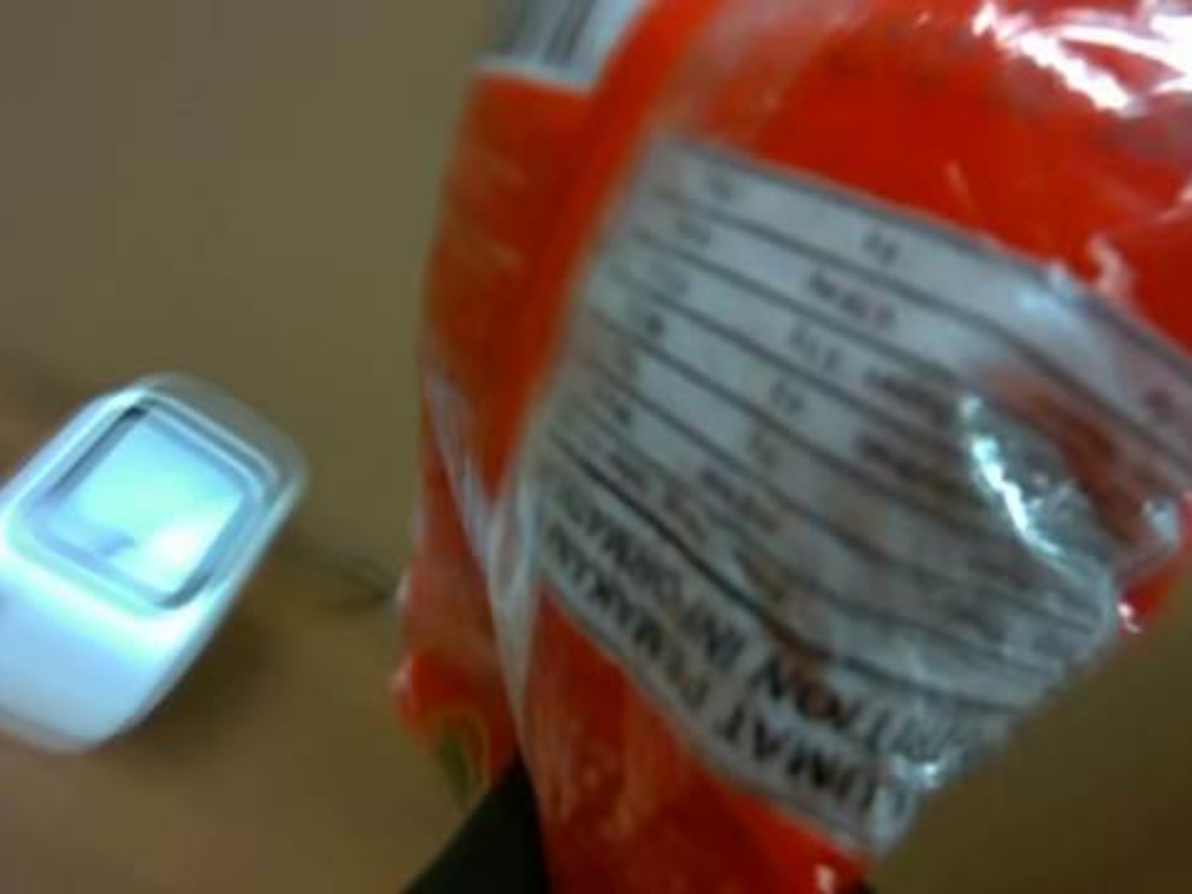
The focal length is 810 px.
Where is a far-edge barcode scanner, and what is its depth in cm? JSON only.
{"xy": [45, 629], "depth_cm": 29.7}
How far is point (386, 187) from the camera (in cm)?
39.0
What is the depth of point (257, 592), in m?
0.445
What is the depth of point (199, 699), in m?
0.376
